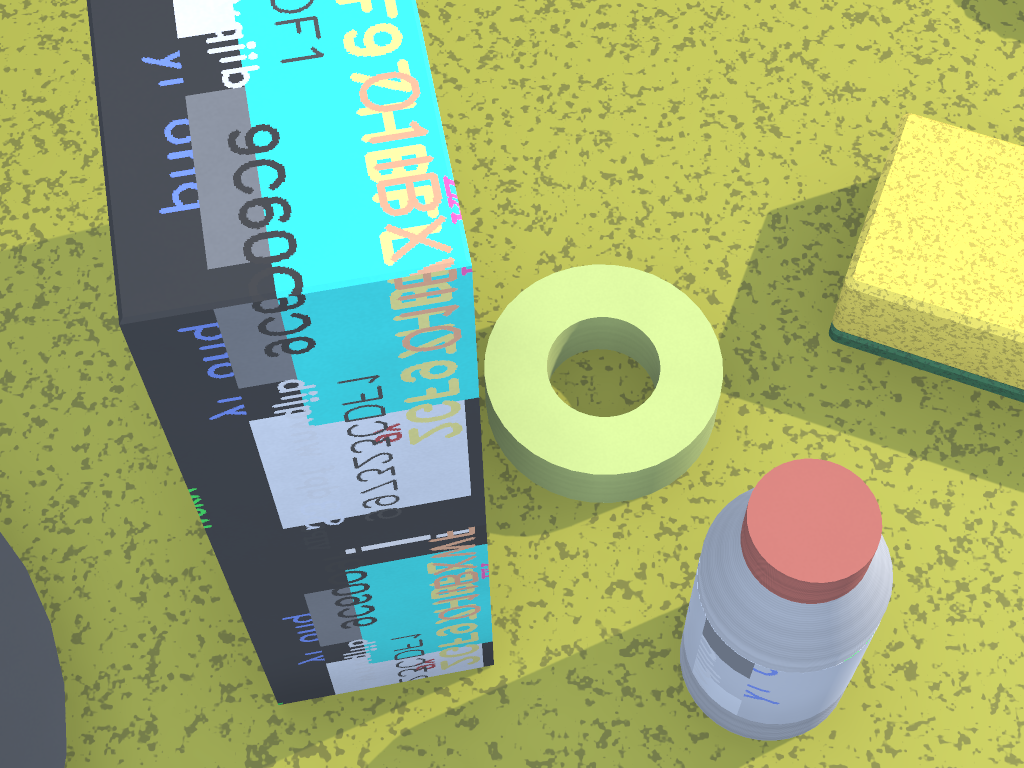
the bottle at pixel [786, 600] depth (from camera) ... 0.39 m
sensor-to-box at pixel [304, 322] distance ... 0.30 m
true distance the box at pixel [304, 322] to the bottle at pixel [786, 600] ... 0.15 m
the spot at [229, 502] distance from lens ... 0.35 m
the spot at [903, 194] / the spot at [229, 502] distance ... 0.24 m
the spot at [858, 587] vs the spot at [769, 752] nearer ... The spot at [858, 587]
